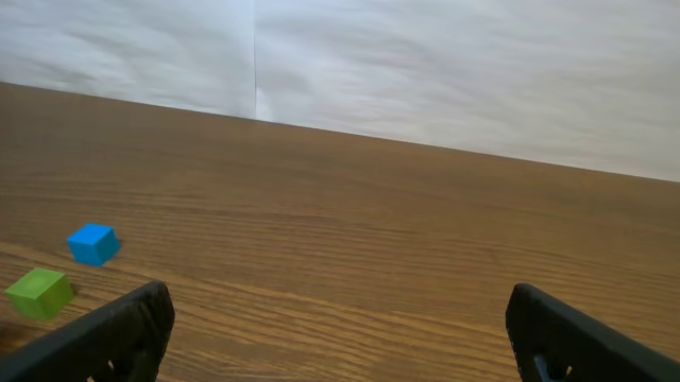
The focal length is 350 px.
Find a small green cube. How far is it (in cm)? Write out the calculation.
Pixel: (40, 292)
Edge pixels: (26, 274), (57, 313)
Size in pixels = √((57 - 26)² + (313 - 274)²) = 50 px
Physical size ≈ 3.9 cm
Distance from the camera = focal length × physical size / size in pixels = 350 × 3.9 / 50 = 27.3 cm
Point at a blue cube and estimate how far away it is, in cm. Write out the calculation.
Pixel: (92, 242)
Edge pixels: (76, 259), (112, 228)
Size in pixels = √((112 - 76)² + (259 - 228)²) = 48 px
Physical size ≈ 4.2 cm
Distance from the camera = focal length × physical size / size in pixels = 350 × 4.2 / 48 = 30.6 cm
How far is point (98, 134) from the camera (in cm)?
53.9
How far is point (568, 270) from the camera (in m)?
0.379
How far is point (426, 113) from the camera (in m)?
0.597
